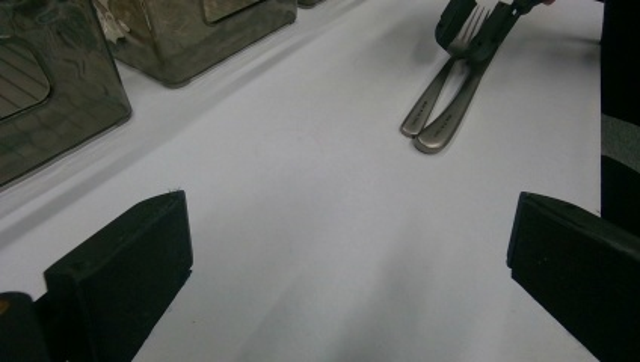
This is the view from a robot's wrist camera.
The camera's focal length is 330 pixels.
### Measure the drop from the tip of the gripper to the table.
The tips are 4.8 cm up.

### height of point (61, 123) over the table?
Its height is 1.8 cm.

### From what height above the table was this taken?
The camera is at 13.8 cm.

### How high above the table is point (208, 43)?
Its height is 2.1 cm.

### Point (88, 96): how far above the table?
It's 2.5 cm up.

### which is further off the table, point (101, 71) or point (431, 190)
Point (101, 71) is higher.

